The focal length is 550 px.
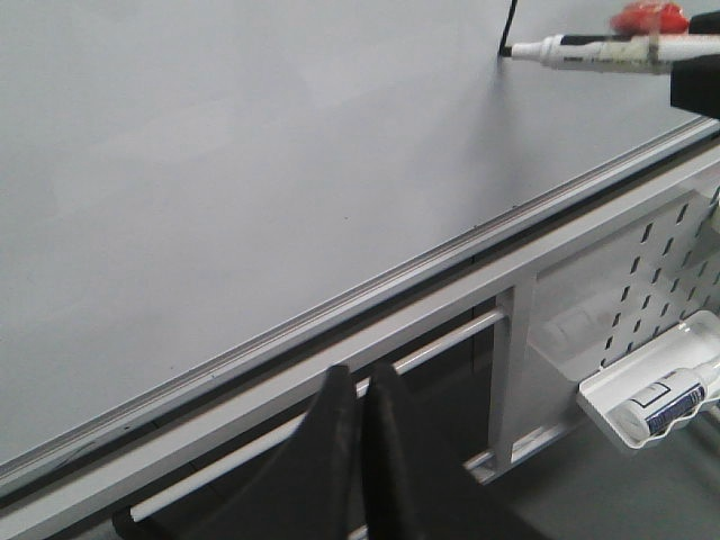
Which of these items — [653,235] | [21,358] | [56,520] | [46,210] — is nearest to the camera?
[46,210]

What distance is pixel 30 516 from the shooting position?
312 millimetres

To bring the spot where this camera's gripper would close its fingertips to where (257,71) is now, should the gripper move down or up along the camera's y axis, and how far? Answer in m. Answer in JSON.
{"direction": "up", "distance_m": 0.100}

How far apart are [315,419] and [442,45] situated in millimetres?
200

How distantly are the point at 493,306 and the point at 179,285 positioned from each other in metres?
0.246

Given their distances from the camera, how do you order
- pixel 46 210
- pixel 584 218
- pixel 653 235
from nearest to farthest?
pixel 46 210, pixel 584 218, pixel 653 235

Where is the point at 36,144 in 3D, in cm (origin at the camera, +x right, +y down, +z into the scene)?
(-11.0, -3.5, 19.0)

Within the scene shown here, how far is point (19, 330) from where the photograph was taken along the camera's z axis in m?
0.232

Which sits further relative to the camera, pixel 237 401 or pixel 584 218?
pixel 584 218

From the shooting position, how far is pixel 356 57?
22.8cm

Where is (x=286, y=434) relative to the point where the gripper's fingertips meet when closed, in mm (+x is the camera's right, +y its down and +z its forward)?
(-51, 98, 272)

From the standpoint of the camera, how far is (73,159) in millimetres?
199

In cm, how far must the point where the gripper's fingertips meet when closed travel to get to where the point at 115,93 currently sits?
14.2

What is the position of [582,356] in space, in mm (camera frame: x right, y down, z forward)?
(223, 110, 563)

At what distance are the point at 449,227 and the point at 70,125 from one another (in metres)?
0.204

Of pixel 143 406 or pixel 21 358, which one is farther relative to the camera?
pixel 143 406

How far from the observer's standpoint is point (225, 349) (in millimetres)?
299

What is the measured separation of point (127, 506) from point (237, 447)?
76mm

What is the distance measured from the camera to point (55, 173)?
0.199 m

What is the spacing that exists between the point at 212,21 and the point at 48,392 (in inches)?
7.31

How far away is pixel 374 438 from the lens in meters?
0.090

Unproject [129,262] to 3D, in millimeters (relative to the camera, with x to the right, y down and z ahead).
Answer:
(-98, 7, 236)

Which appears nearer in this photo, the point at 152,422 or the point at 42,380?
the point at 42,380

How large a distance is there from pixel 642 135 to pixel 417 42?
0.202 meters

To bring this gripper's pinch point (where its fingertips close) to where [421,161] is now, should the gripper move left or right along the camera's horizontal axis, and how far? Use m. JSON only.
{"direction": "right", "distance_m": 0.031}

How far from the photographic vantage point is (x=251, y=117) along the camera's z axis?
0.727 ft

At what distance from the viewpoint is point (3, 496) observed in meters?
0.301
